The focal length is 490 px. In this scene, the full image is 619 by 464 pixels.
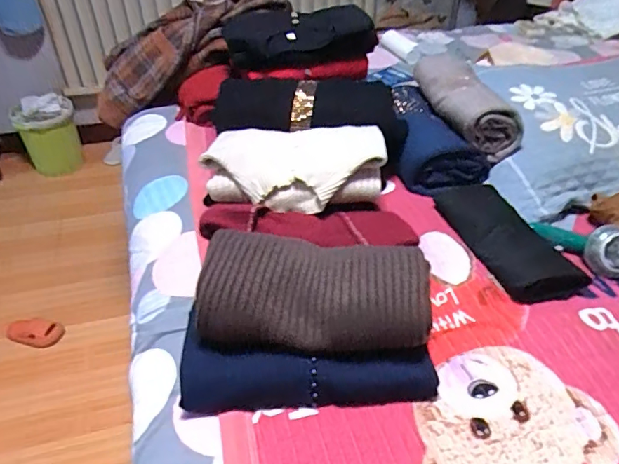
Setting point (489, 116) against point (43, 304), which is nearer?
point (489, 116)

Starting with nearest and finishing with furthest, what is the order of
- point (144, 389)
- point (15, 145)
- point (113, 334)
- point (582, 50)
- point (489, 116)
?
point (144, 389)
point (489, 116)
point (582, 50)
point (113, 334)
point (15, 145)

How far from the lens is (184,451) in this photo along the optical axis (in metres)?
0.51

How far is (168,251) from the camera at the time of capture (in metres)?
0.71

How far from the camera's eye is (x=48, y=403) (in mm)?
1322

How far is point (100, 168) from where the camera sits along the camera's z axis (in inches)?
83.16

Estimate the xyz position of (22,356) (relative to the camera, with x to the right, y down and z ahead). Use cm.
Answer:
(-84.2, 36.5, 142.6)

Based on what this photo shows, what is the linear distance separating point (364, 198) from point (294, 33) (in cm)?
39.8

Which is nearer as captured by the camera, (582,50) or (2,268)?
(582,50)

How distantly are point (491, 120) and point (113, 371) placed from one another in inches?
46.81

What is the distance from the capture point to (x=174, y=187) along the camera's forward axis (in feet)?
2.67

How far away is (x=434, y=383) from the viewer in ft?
1.75

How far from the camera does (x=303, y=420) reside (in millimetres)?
525

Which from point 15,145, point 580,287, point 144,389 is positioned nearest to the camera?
point 144,389

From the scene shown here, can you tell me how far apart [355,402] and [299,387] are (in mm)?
65

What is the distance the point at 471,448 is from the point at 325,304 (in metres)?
0.20

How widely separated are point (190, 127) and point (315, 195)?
45.0 cm

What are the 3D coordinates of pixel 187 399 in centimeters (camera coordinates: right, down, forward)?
(-13.4, 18.5, 53.6)

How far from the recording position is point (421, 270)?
0.53m

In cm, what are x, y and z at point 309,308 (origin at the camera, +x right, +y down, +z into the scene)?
(0.0, 8.2, 52.7)

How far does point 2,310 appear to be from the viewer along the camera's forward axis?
1553 mm

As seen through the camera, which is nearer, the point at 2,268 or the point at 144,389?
the point at 144,389

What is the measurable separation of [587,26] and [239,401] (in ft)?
4.74
